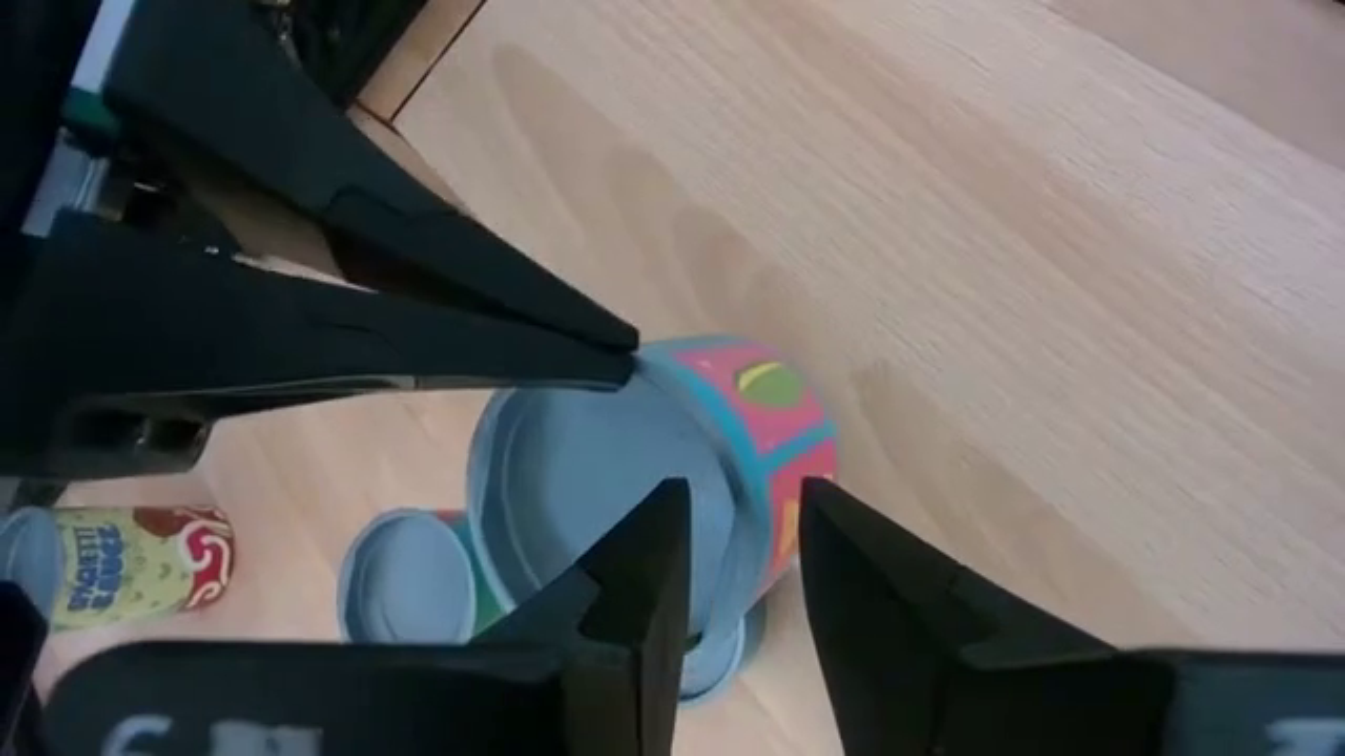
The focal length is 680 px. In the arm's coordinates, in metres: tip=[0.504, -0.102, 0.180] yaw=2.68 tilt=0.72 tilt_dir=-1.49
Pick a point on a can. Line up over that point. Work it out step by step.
Can: at (110, 565)
Going straight down, the gripper lands at: (758, 506)
Gap right in the image ≈ -0.370 m
Gap up in the image ≈ -0.013 m
Image right, in the arm's axes = (cos(yaw), sin(yaw)) = (cos(2.68), sin(2.68)) = (-0.895, 0.445)
Image up, in the arm's axes = (-sin(yaw), cos(yaw)) = (-0.445, -0.895)
Move = gap right * image right + gap up * image up = -0.370 * (-0.895, 0.445) + (-0.013) * (-0.445, -0.895) = (0.337, -0.153) m
Goal = tip + move = (0.504, -0.102) + (0.337, -0.153) = (0.841, -0.255) m
Length of the move = sqrt(0.337^2 + (-0.153)^2) = 0.370 m
Lined up before the move (within 0.02 m)? 0.370 >= 0.02, so no
